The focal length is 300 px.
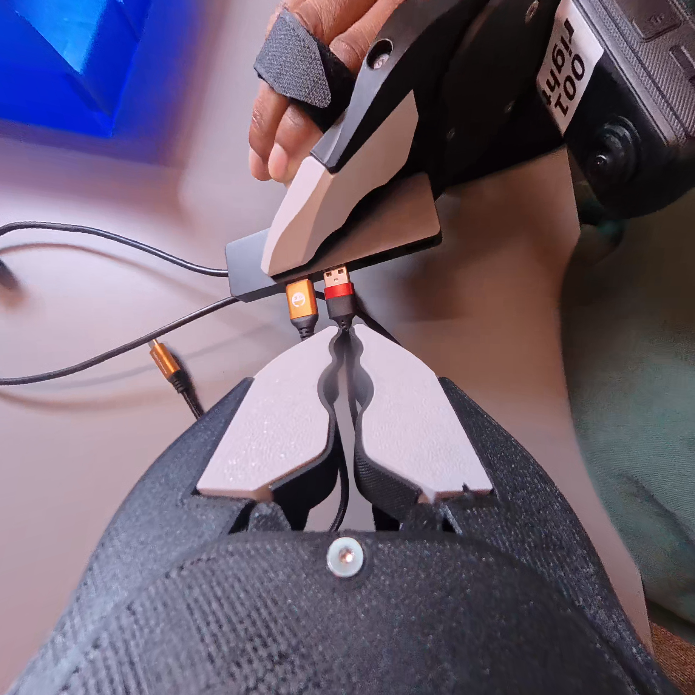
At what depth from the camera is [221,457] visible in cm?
7.0

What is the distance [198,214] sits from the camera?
0.215 metres

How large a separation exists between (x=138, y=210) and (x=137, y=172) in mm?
31

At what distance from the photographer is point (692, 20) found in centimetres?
9.4

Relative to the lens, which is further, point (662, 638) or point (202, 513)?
point (662, 638)

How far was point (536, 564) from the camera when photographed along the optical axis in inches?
2.07

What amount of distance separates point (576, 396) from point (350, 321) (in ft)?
0.582

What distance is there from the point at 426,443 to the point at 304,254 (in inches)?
3.93

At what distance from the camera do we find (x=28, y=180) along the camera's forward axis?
0.679 feet

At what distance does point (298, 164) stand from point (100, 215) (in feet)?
0.538

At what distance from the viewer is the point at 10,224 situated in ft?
0.637

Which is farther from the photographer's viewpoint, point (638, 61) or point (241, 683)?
point (638, 61)

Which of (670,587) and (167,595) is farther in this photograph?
(670,587)

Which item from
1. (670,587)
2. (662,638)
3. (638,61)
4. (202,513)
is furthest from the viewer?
(662,638)

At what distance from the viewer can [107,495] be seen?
0.176m

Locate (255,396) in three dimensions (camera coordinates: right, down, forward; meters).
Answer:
(-0.026, 0.014, 0.088)

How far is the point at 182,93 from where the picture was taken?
0.231 m

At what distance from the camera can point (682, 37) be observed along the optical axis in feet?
0.310

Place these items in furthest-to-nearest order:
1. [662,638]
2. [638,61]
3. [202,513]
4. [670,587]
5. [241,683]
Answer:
[662,638]
[670,587]
[638,61]
[202,513]
[241,683]

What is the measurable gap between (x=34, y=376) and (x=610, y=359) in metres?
0.354

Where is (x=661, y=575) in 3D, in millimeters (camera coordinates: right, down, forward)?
(191, 138, 184)

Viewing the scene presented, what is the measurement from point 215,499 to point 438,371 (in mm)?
173

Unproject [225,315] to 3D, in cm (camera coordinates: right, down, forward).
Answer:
(-8.1, -2.1, 20.3)
